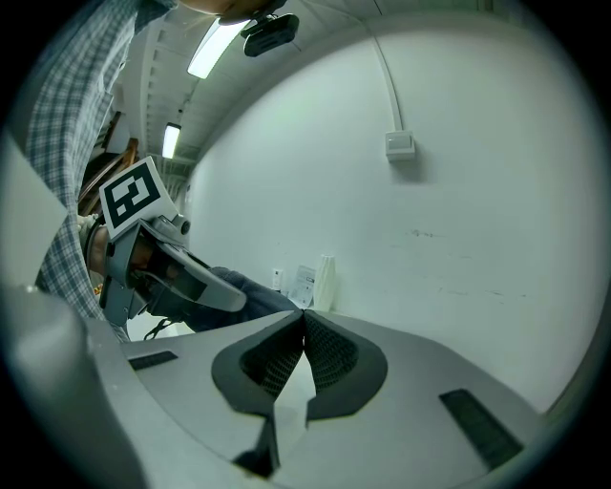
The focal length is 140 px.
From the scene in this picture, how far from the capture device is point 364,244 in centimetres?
45.1

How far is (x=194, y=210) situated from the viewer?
2.09 metres

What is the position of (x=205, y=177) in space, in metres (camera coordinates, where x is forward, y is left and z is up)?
(1.704, 1.391, 0.919)

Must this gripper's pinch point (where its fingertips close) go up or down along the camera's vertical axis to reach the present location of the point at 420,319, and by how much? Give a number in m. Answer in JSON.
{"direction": "down", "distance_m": 0.176}

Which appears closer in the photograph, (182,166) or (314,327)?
(314,327)

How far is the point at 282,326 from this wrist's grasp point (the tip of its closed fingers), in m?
0.03

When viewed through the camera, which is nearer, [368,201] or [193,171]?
[368,201]

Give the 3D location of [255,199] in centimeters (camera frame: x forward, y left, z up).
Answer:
(84.9, 30.4, 26.8)

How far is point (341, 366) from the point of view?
0.06 meters

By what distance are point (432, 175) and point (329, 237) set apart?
1.289 feet

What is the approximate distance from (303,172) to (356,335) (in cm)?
65.4

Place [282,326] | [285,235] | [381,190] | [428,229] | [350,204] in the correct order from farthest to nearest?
[285,235]
[350,204]
[381,190]
[428,229]
[282,326]

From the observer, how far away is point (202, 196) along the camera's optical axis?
1.72 meters

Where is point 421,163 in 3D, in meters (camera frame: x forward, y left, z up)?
(0.328, -0.348, 0.234)

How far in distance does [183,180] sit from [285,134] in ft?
13.25

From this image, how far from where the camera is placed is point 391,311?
386 millimetres

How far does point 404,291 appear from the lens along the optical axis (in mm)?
368

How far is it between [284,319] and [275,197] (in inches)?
27.91

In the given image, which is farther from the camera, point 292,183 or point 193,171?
point 193,171

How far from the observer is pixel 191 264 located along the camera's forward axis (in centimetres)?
11.2

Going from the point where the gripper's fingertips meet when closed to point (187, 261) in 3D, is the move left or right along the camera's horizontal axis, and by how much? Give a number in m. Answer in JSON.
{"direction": "left", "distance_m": 0.101}

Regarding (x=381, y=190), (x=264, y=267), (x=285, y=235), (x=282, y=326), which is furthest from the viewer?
(x=264, y=267)

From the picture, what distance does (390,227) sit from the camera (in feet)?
1.30

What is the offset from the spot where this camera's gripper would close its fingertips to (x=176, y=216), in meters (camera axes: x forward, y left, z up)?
(0.031, 0.146, 0.084)

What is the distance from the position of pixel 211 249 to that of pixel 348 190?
1.49 metres

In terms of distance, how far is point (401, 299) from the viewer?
37.1 centimetres

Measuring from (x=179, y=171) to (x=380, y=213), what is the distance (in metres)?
4.60
